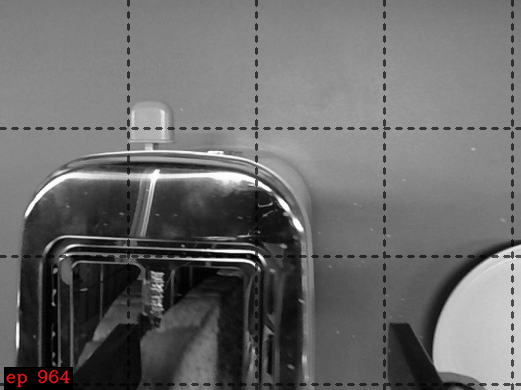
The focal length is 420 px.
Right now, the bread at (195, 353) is 5 centimeters from the gripper tips.
